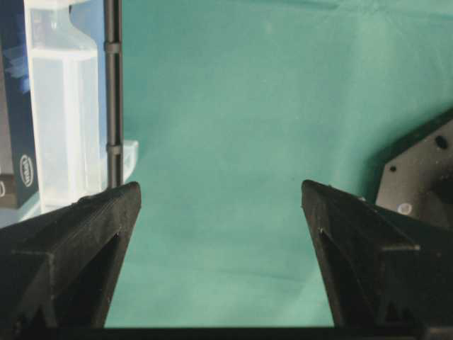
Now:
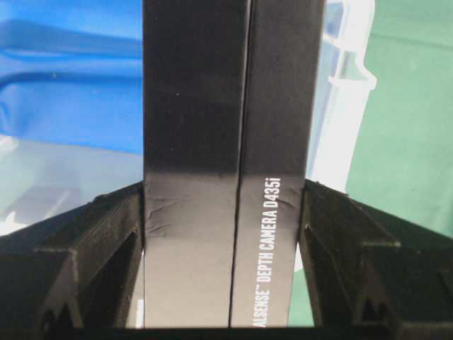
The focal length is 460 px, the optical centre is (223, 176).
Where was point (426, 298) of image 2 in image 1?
on the gripper
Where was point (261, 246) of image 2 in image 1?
out of view
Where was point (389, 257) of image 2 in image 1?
on the gripper
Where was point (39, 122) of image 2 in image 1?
out of view
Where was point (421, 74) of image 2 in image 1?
[282, 37]
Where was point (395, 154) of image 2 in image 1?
[265, 136]
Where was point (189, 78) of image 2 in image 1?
out of view
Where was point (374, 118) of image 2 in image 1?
[234, 95]
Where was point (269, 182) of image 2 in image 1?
out of view
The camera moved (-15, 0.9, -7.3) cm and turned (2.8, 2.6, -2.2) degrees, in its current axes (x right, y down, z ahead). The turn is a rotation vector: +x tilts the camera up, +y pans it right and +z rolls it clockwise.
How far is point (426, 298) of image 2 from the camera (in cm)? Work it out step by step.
Same point in image 1: it moves with the camera, so can't triangulate
Depth: about 7.9 cm
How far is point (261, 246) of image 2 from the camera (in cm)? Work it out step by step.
Same point in image 1: out of view, so can't triangulate
Depth: about 14.7 cm
